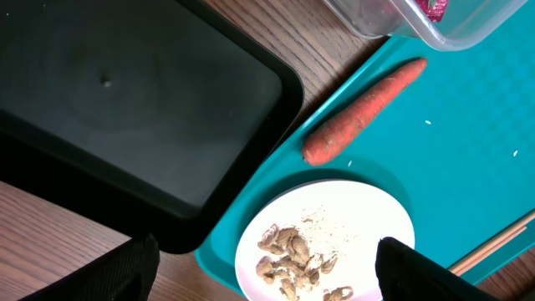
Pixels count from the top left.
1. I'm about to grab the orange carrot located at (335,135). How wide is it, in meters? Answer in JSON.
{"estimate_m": 0.022}
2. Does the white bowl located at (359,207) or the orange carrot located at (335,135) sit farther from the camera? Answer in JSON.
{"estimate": "white bowl"}
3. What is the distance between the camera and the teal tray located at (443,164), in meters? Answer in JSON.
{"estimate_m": 0.271}
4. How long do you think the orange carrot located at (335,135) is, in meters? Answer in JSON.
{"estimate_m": 0.129}
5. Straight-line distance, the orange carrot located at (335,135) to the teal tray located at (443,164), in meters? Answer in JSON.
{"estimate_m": 0.134}
